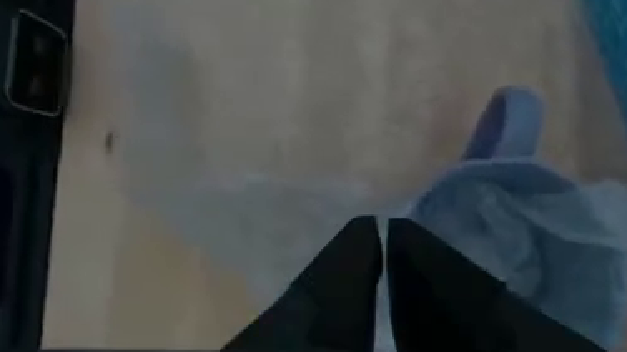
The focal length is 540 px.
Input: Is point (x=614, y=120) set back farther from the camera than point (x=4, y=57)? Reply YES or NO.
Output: YES
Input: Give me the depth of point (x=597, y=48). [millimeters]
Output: Roughly 287 millimetres
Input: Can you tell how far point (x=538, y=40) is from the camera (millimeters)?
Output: Roughly 287 millimetres
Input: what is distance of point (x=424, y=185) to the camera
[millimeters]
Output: Roughly 281 millimetres
